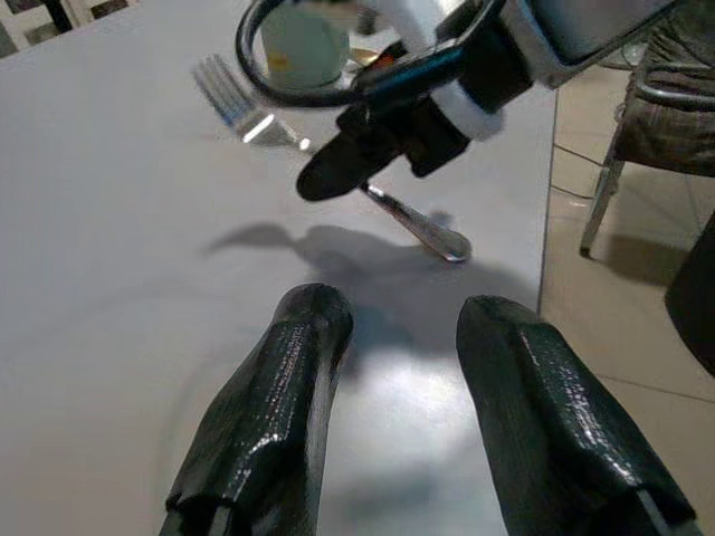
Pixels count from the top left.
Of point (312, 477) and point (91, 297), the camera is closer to point (312, 477).
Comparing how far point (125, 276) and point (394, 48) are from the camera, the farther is point (125, 276).
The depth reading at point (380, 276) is 9.4 in.
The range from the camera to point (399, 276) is 9.4 in.
